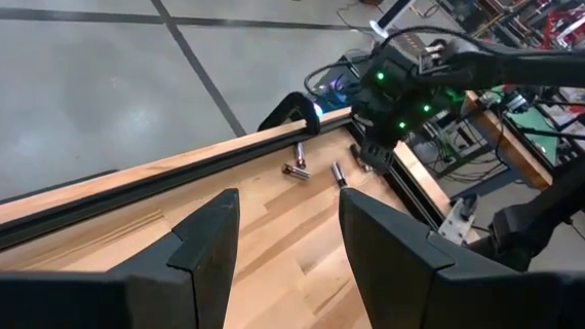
Gripper needs to go left or right to reach the Duracell battery near <297, 173>?
[A] right
[B] left
Answer: A
What distance along the pointing axis separates the jaws from the Duracell battery near <297, 173>?
[A] 0.19 m
[B] 0.41 m
Answer: B
